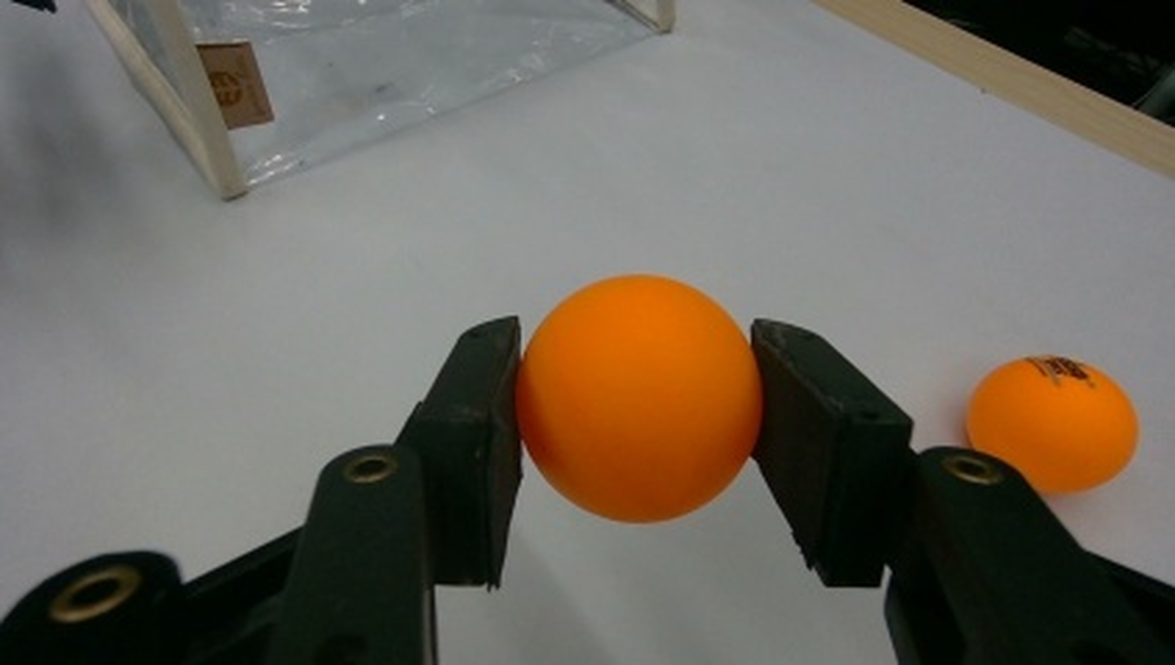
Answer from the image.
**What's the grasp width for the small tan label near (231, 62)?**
17 millimeters

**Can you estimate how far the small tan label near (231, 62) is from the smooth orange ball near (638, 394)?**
222 millimeters

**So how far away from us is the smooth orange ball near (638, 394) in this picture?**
76 millimeters

